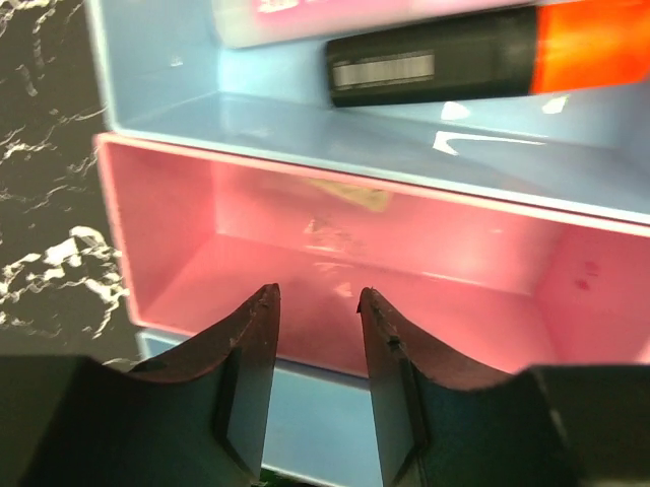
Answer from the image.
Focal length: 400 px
Is the pointing axis of your fingers within 40 millimetres of the light blue bin @ column 565, row 151?
No
Compute the distance along the gripper's forward axis from the finger tips to the light blue bin @ column 565, row 151. (in mm)
Around 39 millimetres
